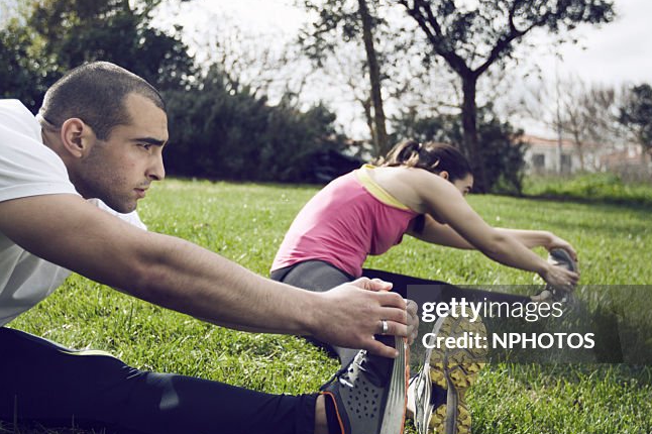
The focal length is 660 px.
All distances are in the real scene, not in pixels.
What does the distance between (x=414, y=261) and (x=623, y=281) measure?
68.1 inches

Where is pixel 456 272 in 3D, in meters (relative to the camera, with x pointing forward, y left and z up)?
(5.49, -1.08, -0.46)

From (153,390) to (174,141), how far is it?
52.8 feet

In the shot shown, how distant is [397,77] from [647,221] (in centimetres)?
1095

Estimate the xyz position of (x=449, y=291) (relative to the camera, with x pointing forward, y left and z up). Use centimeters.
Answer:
(417, -78, -47)

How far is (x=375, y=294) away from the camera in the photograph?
5.68 ft

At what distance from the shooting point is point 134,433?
206 centimetres

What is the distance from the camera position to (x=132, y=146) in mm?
1997

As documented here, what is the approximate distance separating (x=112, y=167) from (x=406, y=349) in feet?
3.52

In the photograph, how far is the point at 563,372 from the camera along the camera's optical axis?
3209 mm

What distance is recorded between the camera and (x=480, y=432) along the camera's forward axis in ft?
8.06

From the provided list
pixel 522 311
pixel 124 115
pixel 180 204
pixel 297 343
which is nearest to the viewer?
pixel 124 115

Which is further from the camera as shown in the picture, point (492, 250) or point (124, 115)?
point (492, 250)

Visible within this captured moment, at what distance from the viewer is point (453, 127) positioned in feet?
74.5

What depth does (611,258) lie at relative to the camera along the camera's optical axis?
6.62 m

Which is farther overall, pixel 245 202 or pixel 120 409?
pixel 245 202

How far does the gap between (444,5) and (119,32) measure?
34.0ft

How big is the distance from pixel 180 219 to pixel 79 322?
11.4ft

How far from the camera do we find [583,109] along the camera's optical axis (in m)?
32.6

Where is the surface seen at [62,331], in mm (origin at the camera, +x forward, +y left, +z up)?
(3237, 1317, -571)

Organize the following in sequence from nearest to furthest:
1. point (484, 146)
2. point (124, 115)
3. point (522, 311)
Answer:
point (124, 115)
point (522, 311)
point (484, 146)

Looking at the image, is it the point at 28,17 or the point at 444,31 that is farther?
the point at 28,17

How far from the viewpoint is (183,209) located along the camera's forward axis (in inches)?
307
